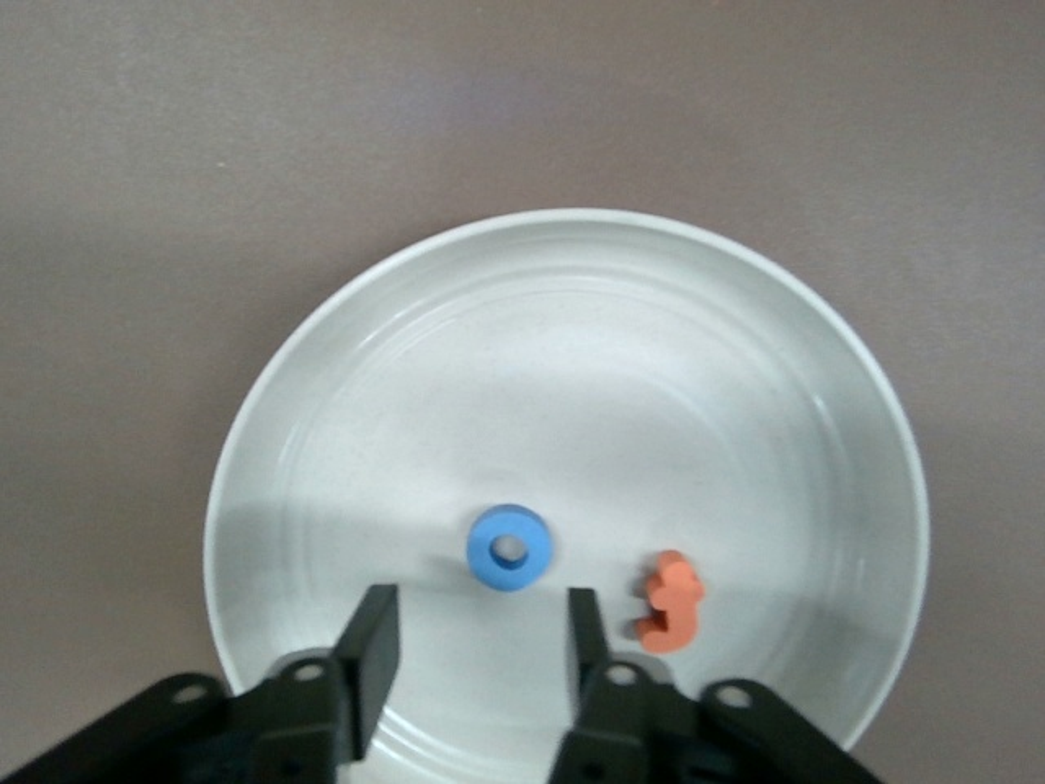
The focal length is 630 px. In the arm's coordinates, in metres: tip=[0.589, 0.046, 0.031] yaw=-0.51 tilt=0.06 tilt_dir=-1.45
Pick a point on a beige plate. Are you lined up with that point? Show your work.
Beige plate: at (784, 378)
Where the gripper would land: (486, 584)
Gap right in the image ≈ 0.086 m
Gap up in the image ≈ 0.059 m
Image right, in the arm's axes = (cos(yaw), sin(yaw)) = (cos(-0.51), sin(-0.51)) = (0.873, -0.488)
Image up, in the arm's axes = (-sin(yaw), cos(yaw)) = (0.488, 0.873)
Move = gap right × image right + gap up × image up = 0.086 × (0.873, -0.488) + 0.059 × (0.488, 0.873) = (0.104, 0.010) m
New position = tip + move = (0.589, 0.046) + (0.104, 0.010) = (0.693, 0.056) m
Distance to move = √(0.104² + 0.010²) = 0.104 m
Lined up (within 0.02 m)? 0.104 ≥ 0.02, so no
